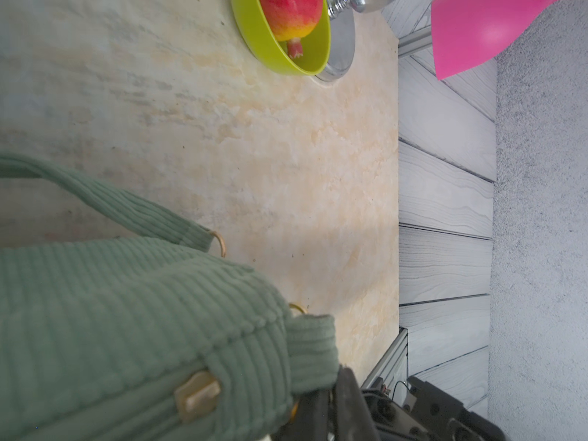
closer: the surface at column 551, row 386 or the surface at column 69, row 220 = The surface at column 69, row 220.
estimated depth of the surface at column 537, row 40 = 46.7 cm.
the surface at column 522, row 267 distance from viewpoint = 50.3 cm.
the surface at column 517, row 335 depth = 51.6 cm.
dist the surface at column 69, row 220 to the surface at column 396, row 342 = 69.1 cm.
sensor-to-surface at column 555, row 27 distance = 45.0 cm.
